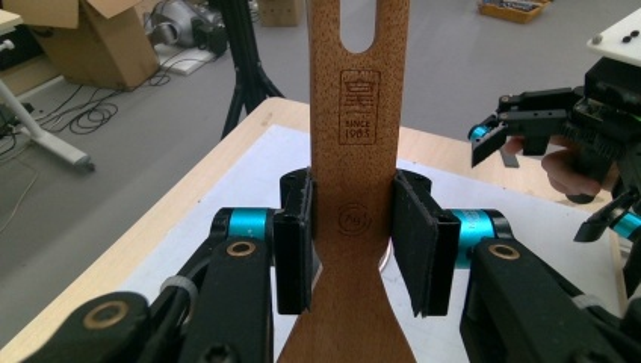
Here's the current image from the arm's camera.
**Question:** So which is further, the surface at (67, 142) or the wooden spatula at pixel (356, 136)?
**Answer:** surface at (67, 142)

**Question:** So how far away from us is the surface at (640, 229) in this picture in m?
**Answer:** 0.20

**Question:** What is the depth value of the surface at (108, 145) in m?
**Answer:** 1.57

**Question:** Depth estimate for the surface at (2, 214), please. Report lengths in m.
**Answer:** 1.31

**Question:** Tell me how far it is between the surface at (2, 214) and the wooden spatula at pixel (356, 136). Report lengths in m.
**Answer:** 1.78

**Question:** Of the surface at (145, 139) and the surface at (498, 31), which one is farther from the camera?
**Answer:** surface at (498, 31)

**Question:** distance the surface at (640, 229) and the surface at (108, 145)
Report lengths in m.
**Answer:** 1.85

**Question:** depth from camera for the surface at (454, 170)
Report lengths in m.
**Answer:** 0.50

